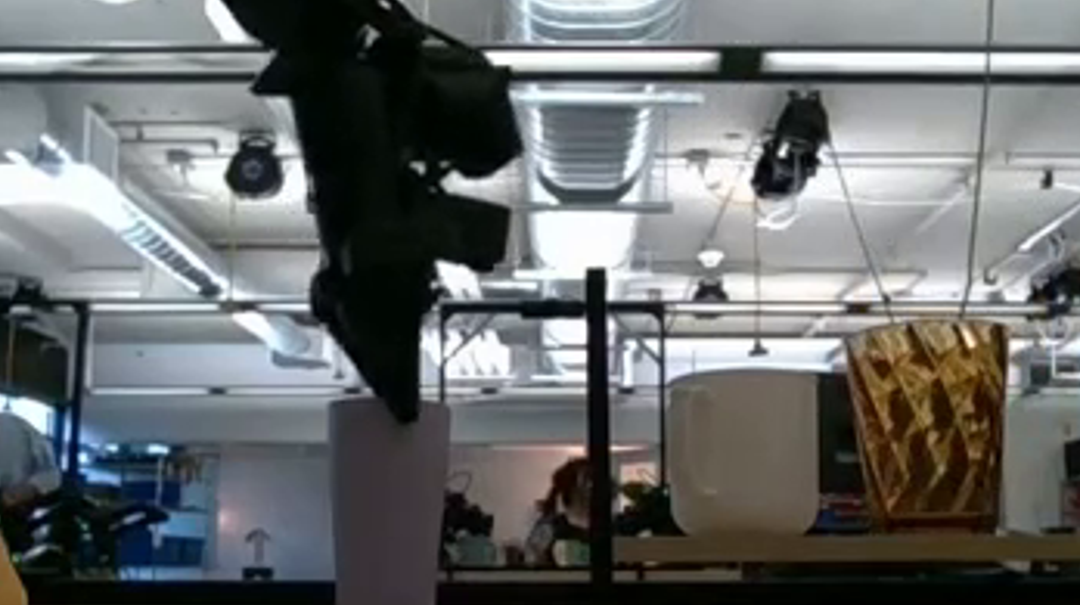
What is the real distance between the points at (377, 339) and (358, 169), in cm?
9.6
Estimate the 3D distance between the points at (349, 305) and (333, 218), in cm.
5.9
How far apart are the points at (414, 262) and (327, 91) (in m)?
0.135
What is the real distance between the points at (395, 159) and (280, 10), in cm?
10.3
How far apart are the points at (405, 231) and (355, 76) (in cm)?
12.5
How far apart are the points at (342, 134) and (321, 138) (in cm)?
1.3
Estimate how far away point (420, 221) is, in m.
0.512
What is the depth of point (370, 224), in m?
0.504
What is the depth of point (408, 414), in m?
0.587
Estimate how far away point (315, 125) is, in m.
0.572
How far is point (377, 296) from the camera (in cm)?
55.3
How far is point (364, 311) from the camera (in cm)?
56.4
